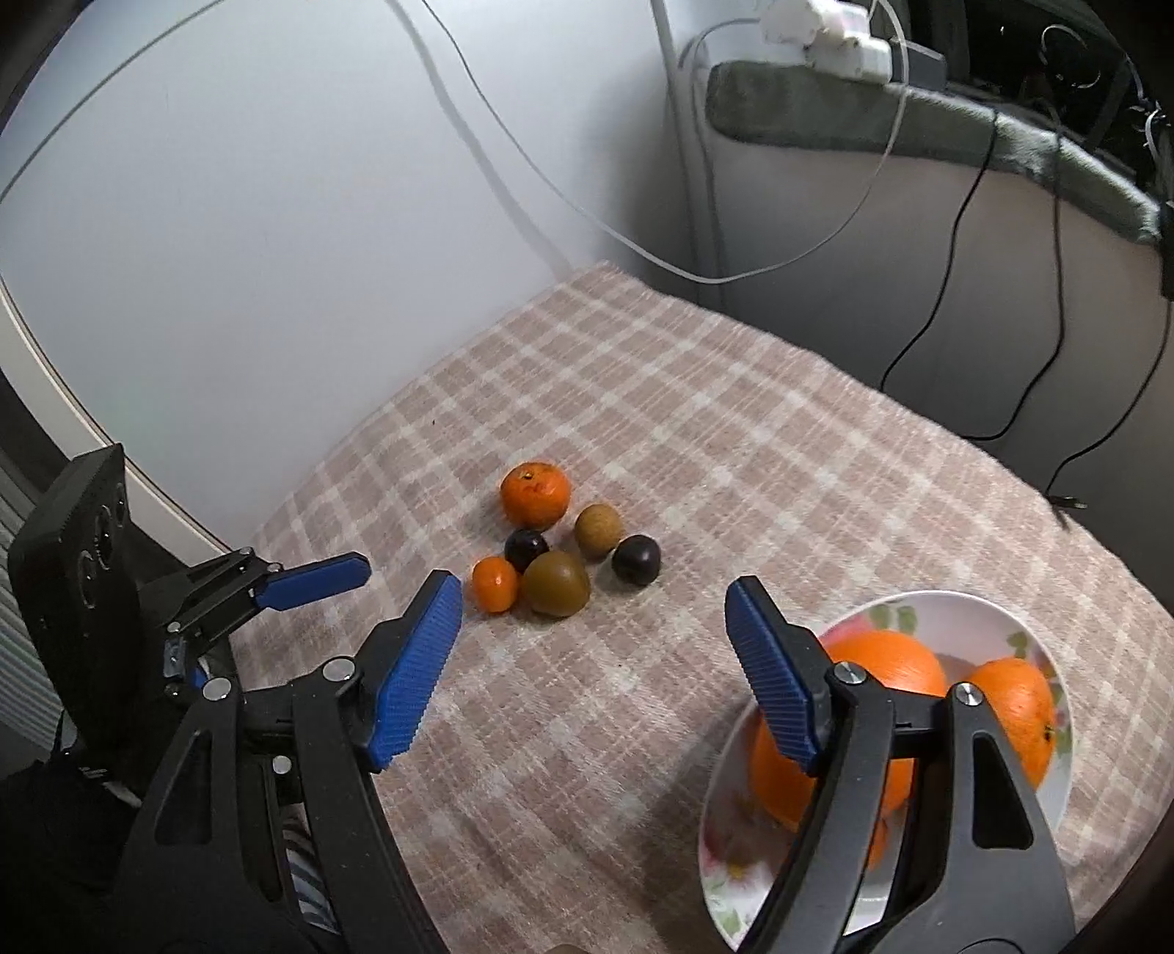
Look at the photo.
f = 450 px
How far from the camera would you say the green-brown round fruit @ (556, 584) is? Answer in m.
0.20 metres
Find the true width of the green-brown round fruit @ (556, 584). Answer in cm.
3 centimetres
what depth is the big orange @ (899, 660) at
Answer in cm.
10 centimetres
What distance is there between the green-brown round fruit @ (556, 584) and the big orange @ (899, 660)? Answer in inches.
6 inches
